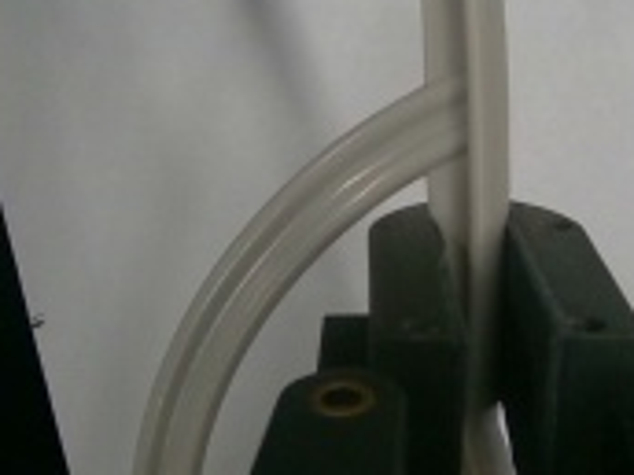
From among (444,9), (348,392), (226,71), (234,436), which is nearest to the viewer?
(348,392)

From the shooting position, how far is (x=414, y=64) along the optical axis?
207 millimetres

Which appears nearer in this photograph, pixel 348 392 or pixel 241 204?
pixel 348 392

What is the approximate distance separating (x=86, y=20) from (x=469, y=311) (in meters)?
0.17

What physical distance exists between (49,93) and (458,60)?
0.16 meters

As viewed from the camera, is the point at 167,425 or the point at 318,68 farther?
the point at 318,68

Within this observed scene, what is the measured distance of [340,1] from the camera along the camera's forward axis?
0.21 metres

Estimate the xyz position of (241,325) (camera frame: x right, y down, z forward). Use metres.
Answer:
(-0.008, 0.010, 0.092)

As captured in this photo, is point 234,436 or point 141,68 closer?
point 234,436

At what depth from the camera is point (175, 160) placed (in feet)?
0.69

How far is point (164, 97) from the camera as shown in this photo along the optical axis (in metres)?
0.22

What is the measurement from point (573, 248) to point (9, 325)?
233 millimetres

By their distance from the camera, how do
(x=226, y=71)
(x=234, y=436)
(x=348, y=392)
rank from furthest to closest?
(x=226, y=71), (x=234, y=436), (x=348, y=392)

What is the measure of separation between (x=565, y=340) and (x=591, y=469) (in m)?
0.01

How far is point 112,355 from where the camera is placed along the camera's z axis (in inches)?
7.96

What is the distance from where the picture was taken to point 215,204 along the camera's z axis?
20.7cm

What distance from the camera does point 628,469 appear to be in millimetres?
67

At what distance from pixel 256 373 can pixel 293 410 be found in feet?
0.42

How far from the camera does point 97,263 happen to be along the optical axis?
209mm

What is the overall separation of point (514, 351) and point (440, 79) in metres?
0.03

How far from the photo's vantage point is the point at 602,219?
189mm

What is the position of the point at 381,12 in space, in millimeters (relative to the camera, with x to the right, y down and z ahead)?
(18, -60, 212)

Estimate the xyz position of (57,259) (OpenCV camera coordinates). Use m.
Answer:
(-0.065, 0.006, 0.211)
